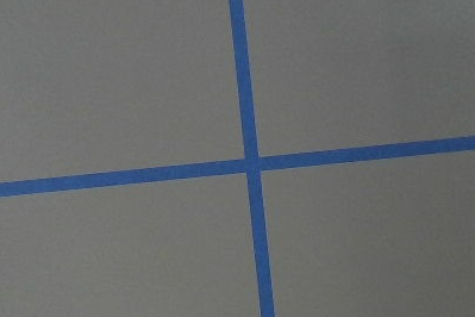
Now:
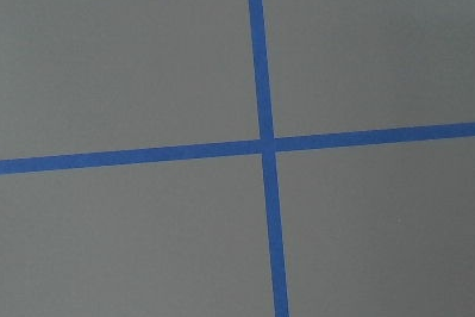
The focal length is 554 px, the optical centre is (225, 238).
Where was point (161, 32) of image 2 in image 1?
[145, 55]
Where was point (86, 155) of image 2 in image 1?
[73, 177]
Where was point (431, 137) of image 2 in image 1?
[414, 153]
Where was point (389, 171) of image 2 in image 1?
[373, 187]
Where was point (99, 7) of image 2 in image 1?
[83, 31]
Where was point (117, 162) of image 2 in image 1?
[104, 184]
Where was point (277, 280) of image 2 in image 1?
[264, 297]
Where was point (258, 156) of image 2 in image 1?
[243, 175]
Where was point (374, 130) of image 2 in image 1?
[357, 147]
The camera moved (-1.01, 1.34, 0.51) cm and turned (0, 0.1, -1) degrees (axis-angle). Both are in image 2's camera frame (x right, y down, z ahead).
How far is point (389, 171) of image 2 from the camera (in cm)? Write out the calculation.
Match in image 1: (373, 187)
Lens distortion: small
Without the rotation = (373, 187) rotated by (0, -0.1, 1) degrees = (373, 190)
Shift in y = 190 − 171 = 19 px
Pixels from centre = 190 − 238 = -48 px
Depth = (focal length × move down − pixels from centre × move ahead) / shift = (554 × 1.34 − (-48) × 0.51) / 19 = (742.36 − (-24.48)) / 19 = 766.84 / 19 = 40.4 cm
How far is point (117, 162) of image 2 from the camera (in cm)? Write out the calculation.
Match in image 1: (104, 184)
Lens distortion: small
Without the rotation = (104, 184) rotated by (0, -0.1, 1) degrees = (104, 182)
Shift in y = 182 − 162 = 20 px
Pixels from centre = 182 − 238 = -56 px
Depth = (focal length × move down − pixels from centre × move ahead) / shift = (554 × 1.34 − (-56) × 0.51) / 20 = (742.36 − (-28.56)) / 20 = 770.92 / 20 = 38.5 cm
